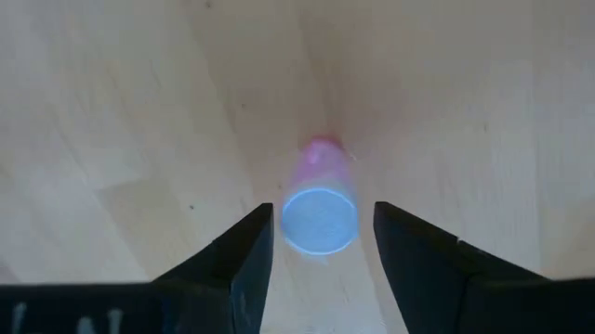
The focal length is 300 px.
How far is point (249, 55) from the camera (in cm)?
14.3
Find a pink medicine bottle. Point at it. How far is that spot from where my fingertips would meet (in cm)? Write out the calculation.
Where the fingertips would meet: pixel (326, 215), depth ~ 10.9 cm
Pink medicine bottle: pixel (318, 209), depth ~ 10.4 cm
Ahead = object depth - fingertip depth = 10.4 - 10.9 = -0.5 cm
Right of the fingertips ~ -0.3 cm
Down from the fingertips ~ -0.3 cm
Straight-line distance = sqrt(ahead**2 + right**2 + down**2) = sqrt((-0.5)**2 + (-0.3)**2 + (-0.3)**2) = 0.7 cm
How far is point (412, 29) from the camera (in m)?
0.132
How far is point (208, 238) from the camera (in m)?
0.189
